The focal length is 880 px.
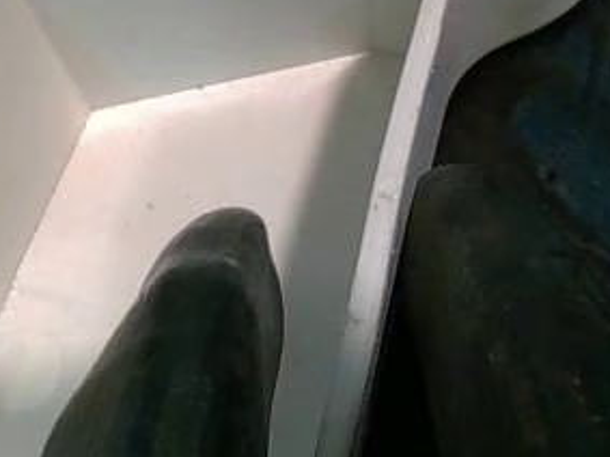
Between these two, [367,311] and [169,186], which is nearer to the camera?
[367,311]

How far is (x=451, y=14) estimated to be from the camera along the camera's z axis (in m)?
0.107

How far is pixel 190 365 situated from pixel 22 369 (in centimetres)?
7.2

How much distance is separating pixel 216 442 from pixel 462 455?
0.019 meters

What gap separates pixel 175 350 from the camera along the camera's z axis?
0.070m

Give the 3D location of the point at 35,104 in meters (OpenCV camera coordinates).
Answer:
(-0.045, -0.020, 0.141)

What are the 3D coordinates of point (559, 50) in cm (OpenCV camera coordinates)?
(3.8, -2.7, 13.1)

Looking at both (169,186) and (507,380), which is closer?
(507,380)

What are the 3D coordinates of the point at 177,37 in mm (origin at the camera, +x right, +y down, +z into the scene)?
(-21, -31, 141)

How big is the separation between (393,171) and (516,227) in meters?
0.012

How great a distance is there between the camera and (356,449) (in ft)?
0.267

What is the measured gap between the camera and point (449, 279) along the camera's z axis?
0.078 m

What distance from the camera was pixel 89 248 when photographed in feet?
0.461

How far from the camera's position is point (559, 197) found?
0.120 m

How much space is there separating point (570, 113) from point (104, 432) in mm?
87

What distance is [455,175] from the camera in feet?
0.293

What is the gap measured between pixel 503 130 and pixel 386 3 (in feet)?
0.085

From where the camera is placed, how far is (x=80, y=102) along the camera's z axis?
0.152 m

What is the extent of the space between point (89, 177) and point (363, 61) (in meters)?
0.050

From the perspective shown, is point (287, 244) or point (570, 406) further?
point (287, 244)

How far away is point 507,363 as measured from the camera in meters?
0.067
